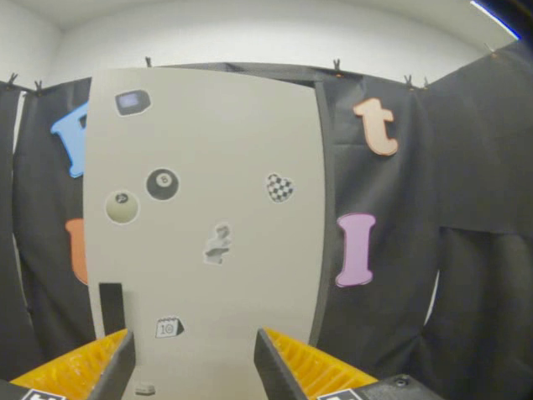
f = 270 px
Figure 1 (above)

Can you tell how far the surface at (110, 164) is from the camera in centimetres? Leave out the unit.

31.0

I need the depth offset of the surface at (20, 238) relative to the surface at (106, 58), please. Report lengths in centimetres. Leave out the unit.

-32.0

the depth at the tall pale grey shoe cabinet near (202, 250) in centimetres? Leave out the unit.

35.9

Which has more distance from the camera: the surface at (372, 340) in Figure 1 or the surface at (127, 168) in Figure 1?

surface at (372, 340) in Figure 1

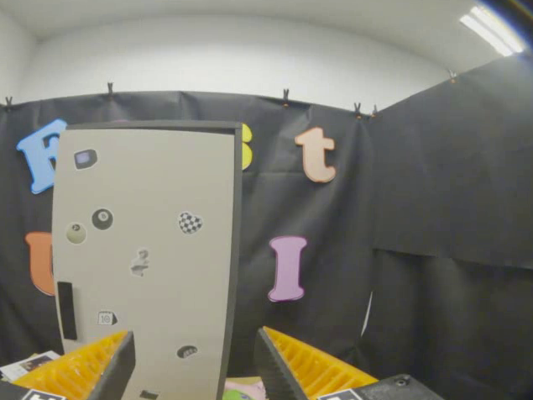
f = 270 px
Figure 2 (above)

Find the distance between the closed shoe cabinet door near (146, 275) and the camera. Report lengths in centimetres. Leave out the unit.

47.7

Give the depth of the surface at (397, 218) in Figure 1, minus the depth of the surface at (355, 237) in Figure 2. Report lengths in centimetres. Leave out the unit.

-18.1

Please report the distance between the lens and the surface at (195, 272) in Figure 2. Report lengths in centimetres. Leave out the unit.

51.9

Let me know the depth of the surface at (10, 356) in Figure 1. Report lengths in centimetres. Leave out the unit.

55.8

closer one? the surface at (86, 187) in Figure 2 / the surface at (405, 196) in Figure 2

surface at (86, 187) in Figure 2

